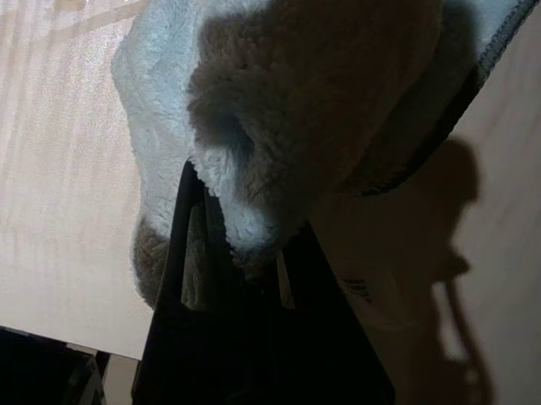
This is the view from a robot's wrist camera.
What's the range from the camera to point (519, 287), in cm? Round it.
28
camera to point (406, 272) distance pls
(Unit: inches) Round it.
11
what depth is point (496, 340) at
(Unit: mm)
292
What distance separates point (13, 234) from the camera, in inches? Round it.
10
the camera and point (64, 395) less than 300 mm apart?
No
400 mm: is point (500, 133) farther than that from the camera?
No
